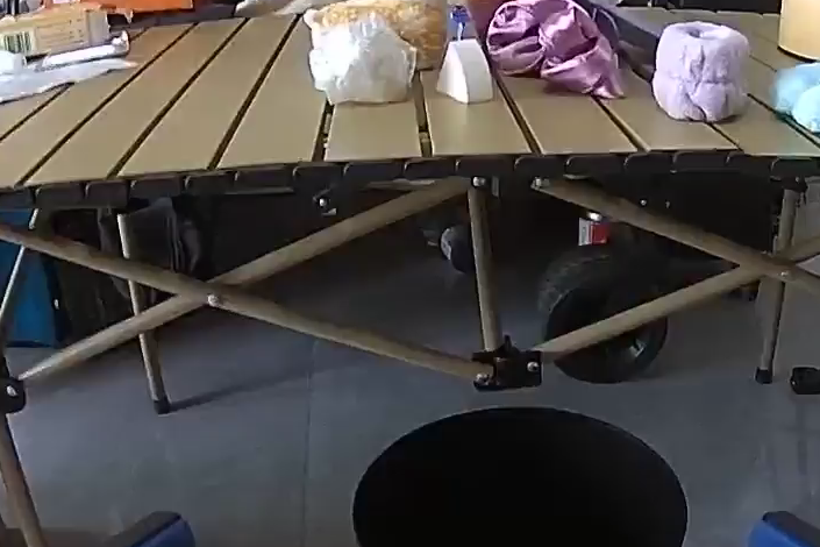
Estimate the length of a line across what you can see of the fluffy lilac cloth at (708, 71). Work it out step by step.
Actual span ≈ 5.7 cm
Edge pixels: (654, 69), (743, 73)
Span in pixels = √((743 − 654)² + (73 − 69)²) = 89 px
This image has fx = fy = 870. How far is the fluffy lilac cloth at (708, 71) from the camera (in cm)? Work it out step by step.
Depth = focal length × actual span / span in pixels = 870 × 5.7 / 89 = 55.7 cm
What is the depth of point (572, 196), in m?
0.559
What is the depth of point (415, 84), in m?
0.618
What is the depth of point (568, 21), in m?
0.551
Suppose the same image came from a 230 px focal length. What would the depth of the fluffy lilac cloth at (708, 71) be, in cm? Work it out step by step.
Depth = focal length × actual span / span in pixels = 230 × 5.7 / 89 = 14.7 cm
